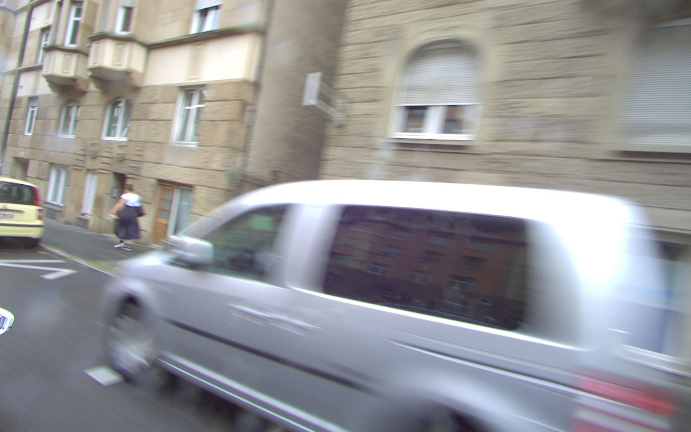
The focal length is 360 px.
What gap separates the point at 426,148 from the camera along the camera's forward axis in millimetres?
6625

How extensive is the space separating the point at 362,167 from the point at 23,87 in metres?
19.8

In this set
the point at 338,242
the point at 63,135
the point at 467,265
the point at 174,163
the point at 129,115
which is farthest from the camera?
the point at 63,135

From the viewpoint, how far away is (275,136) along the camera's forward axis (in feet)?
34.5

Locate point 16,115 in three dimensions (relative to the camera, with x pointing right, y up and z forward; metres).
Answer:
(-16.18, 5.18, 17.39)

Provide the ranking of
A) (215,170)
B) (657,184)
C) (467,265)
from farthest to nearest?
1. (215,170)
2. (657,184)
3. (467,265)

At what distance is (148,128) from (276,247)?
11.4m

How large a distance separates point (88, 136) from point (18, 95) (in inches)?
329

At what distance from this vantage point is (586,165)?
536 cm

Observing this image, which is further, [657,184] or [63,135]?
[63,135]

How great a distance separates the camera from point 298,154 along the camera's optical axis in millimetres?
11496

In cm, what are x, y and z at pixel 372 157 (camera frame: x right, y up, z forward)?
(51, 132, 720)

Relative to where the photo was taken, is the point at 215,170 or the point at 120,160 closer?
the point at 215,170

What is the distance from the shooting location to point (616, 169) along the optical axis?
515cm

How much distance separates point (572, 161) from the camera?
5425 millimetres

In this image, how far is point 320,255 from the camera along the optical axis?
227 cm

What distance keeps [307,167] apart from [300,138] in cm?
101

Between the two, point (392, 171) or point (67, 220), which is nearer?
point (392, 171)

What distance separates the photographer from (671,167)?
15.9 feet

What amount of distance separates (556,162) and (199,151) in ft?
28.5

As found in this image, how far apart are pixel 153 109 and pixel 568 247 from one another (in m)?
12.7

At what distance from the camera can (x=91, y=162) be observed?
1318cm

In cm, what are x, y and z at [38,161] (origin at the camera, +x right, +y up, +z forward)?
(-1365, 274, 1570)
